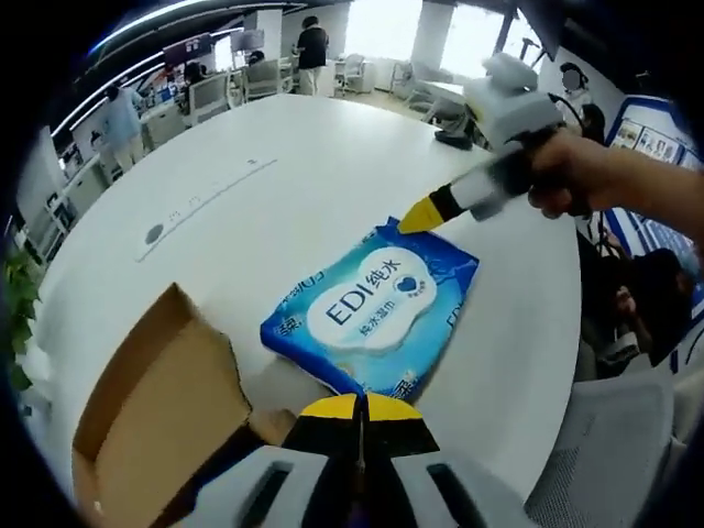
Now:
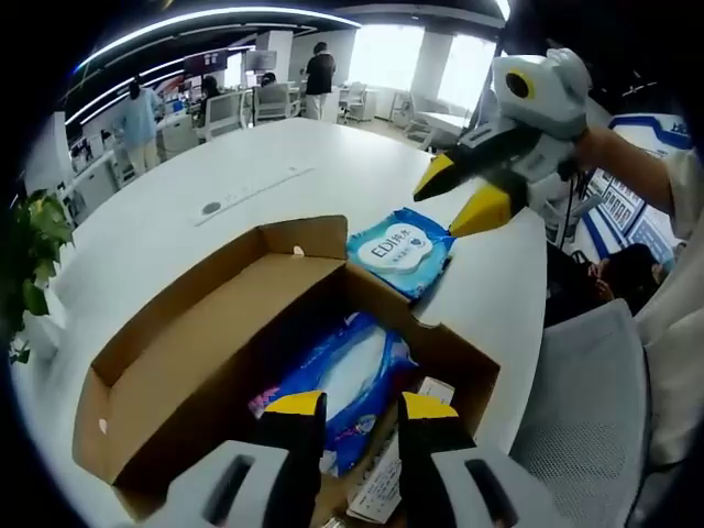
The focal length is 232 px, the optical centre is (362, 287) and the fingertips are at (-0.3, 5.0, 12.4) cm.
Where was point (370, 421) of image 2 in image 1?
out of view
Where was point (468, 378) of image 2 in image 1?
out of view
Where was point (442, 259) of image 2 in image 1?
[453, 313]
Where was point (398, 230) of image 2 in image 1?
[380, 262]
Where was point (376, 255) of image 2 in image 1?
[334, 321]
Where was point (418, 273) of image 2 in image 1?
[406, 349]
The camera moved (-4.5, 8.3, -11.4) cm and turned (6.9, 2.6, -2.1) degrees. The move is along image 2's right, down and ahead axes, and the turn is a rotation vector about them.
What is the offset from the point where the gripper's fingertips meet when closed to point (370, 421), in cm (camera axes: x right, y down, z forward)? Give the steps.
Match in image 1: out of view, so can't triangulate
Depth by eye ≈ 14.9 cm
Right of the camera ≈ 0.5 cm
Down from the camera ≈ 9.8 cm
Offset = (right, down, depth) − fingertips = (0.5, 9.8, 14.9) − (-0.3, 5.0, 12.4) = (0.8, 4.8, 2.5) cm
Between the fingers? no
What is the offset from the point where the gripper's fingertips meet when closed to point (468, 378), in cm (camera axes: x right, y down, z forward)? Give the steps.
Match in image 1: out of view, so can't triangulate
Depth by eye ≈ 16.6 cm
Right of the camera ≈ 8.6 cm
Down from the camera ≈ 7.5 cm
Offset = (right, down, depth) − fingertips = (8.6, 7.5, 16.6) − (-0.3, 5.0, 12.4) = (8.9, 2.5, 4.2) cm
Between the fingers? no
